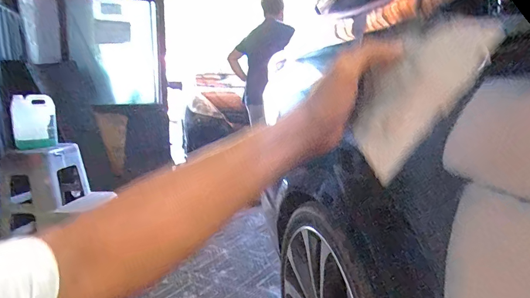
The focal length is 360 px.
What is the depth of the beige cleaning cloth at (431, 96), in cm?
32.1
